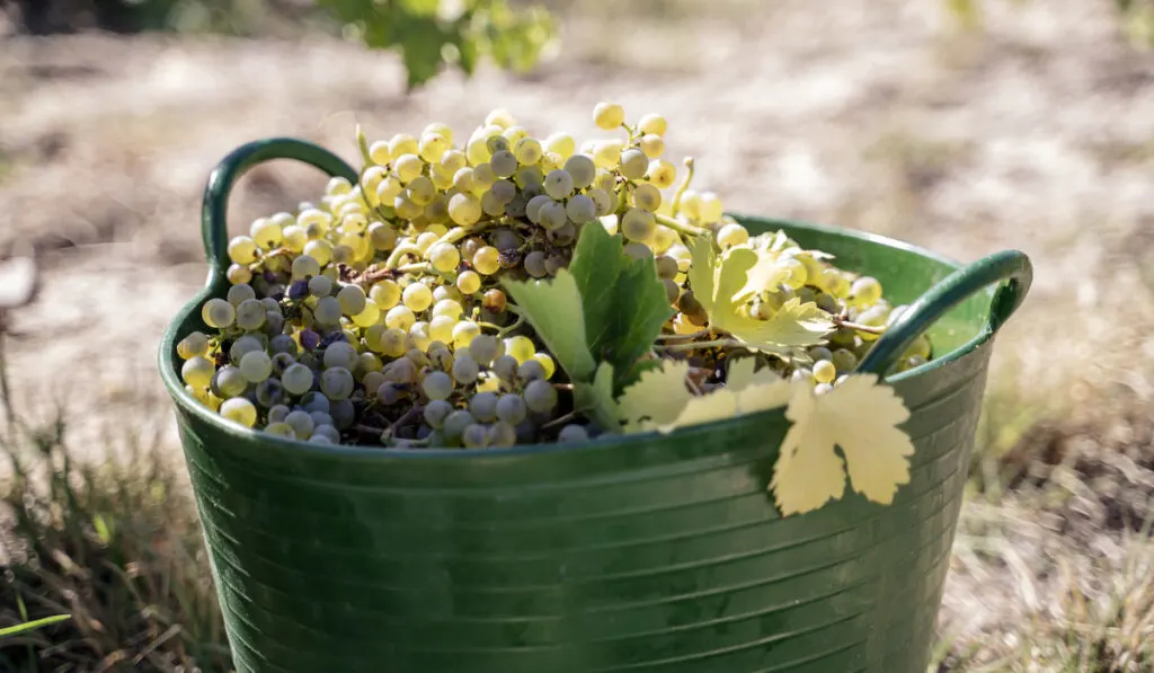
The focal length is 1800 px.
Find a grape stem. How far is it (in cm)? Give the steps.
Location: (700, 345)
Edge pixels: (655, 347), (743, 344)
Span in pixels = √((743 - 655)² + (347 - 344)²) = 88 px
Physical span ≈ 4.8 cm
Distance from the camera = focal length × physical span / span in pixels = 1800 × 4.8 / 88 = 98.2 cm
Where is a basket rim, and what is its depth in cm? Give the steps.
Location: (521, 449)
Edge pixels: (180, 409), (988, 328)
Span in pixels = √((988 - 180)² + (409 - 328)²) = 812 px
Physical span ≈ 41.8 cm
Distance from the camera = focal length × physical span / span in pixels = 1800 × 41.8 / 812 = 92.7 cm
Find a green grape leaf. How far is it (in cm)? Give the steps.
Location: (618, 300)
Edge pixels: (595, 222), (635, 379)
Span in pixels = √((635 - 595)² + (379 - 222)²) = 162 px
Physical span ≈ 8.5 cm
Distance from the camera = focal length × physical span / span in pixels = 1800 × 8.5 / 162 = 94.4 cm
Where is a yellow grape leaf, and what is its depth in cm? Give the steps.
Location: (728, 299)
Edge pixels: (691, 262), (811, 345)
Span in pixels = √((811 - 691)² + (345 - 262)²) = 146 px
Physical span ≈ 8.0 cm
Distance from the camera = focal length × physical span / span in pixels = 1800 × 8.0 / 146 = 98.6 cm
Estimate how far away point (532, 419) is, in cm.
91.9
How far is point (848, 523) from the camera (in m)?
0.937
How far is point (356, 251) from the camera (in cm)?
109.6
